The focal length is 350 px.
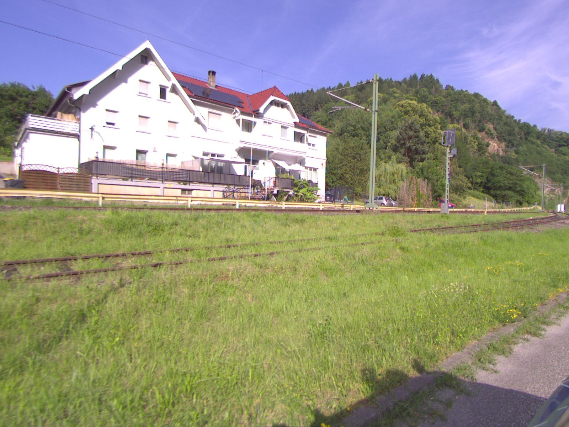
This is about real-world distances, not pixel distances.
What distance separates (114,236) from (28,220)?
2025mm

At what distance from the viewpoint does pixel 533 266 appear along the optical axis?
7735 millimetres

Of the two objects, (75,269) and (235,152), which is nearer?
(75,269)

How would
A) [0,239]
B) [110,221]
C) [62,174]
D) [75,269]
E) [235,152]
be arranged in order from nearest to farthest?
[75,269], [0,239], [110,221], [62,174], [235,152]

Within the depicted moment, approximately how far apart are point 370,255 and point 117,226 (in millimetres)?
6711

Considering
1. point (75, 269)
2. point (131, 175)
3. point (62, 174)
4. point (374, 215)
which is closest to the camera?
point (75, 269)

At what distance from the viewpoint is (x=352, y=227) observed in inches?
564

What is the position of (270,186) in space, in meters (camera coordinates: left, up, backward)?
(1.43, 2.69, -36.54)

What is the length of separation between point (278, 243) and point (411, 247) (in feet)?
11.3

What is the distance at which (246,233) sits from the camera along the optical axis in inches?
450

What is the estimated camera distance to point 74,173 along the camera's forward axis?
2232cm

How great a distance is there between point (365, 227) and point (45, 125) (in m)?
23.0

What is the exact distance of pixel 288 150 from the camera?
3661 centimetres

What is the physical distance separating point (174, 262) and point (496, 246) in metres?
10.5

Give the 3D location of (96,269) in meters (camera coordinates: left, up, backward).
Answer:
(2.84, -0.82, -5.38)

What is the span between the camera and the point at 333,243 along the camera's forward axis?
912cm

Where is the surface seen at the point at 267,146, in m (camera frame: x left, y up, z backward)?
(1.69, 6.33, -34.65)

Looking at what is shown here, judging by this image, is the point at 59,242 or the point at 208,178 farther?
the point at 208,178

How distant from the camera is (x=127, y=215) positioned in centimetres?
1030

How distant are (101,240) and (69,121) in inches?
803

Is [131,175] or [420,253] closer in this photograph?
[420,253]

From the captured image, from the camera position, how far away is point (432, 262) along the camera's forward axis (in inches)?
327

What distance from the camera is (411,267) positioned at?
7.81m
